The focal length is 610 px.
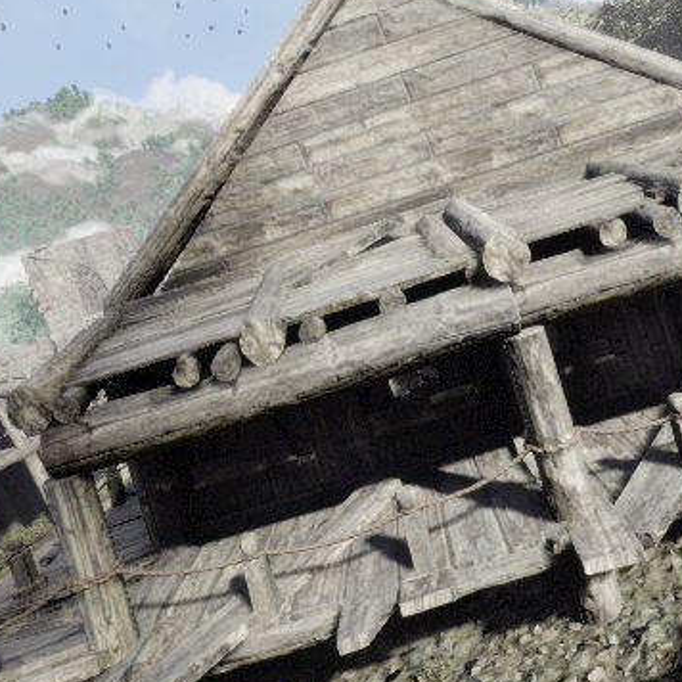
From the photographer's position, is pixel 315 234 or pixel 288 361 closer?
pixel 288 361

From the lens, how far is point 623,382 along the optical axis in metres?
7.54

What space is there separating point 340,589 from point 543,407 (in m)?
2.55

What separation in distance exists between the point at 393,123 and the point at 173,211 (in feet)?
9.61

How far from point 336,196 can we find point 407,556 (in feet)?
14.6

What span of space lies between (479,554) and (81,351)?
14.9 ft

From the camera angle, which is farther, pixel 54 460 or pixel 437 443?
pixel 437 443

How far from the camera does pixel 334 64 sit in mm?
7598

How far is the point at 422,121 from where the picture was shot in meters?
7.60

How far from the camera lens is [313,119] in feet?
25.3

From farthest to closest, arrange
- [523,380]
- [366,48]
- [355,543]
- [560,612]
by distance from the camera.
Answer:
1. [366,48]
2. [355,543]
3. [560,612]
4. [523,380]

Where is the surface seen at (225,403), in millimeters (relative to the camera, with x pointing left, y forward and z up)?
(1027, 5656, -570)

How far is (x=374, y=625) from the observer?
16.3 ft

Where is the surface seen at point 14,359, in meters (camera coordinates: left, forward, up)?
(19.32, 38.83, -1.17)

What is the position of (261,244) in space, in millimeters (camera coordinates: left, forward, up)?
(983, 8039, 1223)

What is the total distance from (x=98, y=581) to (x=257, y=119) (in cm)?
541

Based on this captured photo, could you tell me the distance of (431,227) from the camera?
668 centimetres

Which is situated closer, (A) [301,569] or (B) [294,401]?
(B) [294,401]

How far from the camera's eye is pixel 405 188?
305 inches

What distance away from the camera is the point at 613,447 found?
6.62 meters

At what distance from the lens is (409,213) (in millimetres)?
7474

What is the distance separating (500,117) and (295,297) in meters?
3.59

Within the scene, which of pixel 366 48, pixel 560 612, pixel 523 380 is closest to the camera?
pixel 523 380
